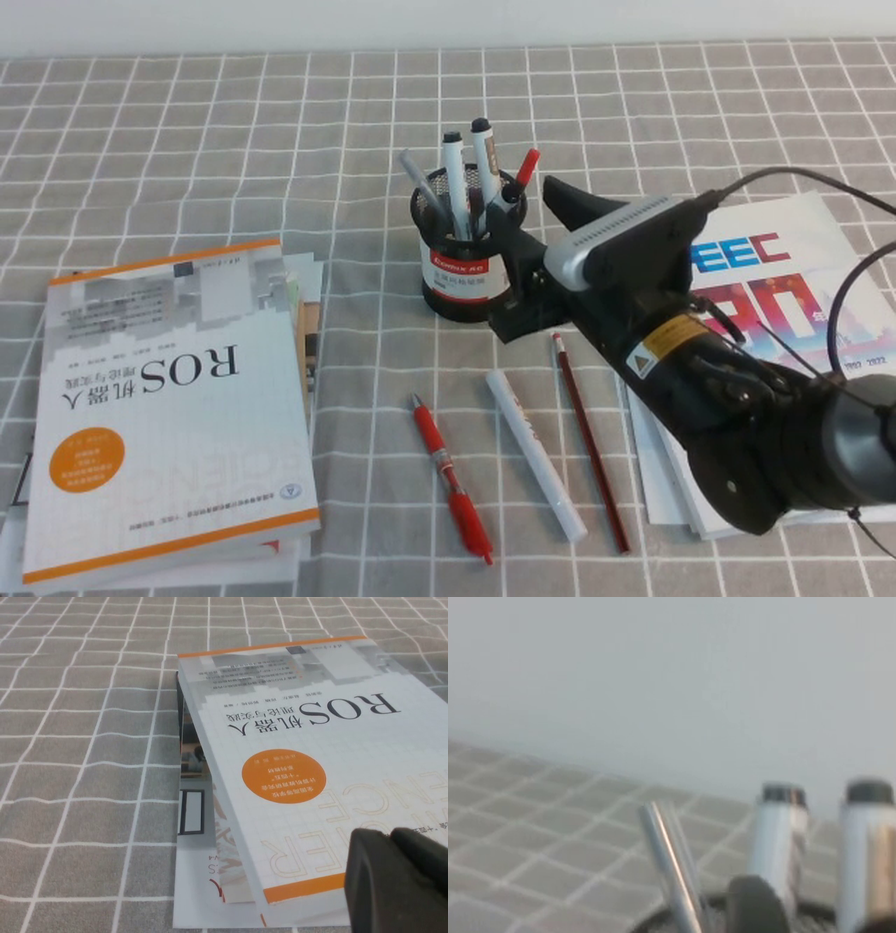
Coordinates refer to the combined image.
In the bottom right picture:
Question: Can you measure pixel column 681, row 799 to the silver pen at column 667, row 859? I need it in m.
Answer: The distance is about 0.359 meters.

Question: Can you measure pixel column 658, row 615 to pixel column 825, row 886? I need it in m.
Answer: The distance is about 0.245 meters.

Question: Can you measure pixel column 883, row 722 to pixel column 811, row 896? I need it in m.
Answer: The distance is about 0.146 meters.

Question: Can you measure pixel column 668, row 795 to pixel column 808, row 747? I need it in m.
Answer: The distance is about 0.120 meters.

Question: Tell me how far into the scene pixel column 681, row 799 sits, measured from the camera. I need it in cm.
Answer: I'd estimate 59.3 centimeters.

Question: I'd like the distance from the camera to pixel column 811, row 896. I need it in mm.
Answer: About 458 millimeters from the camera.

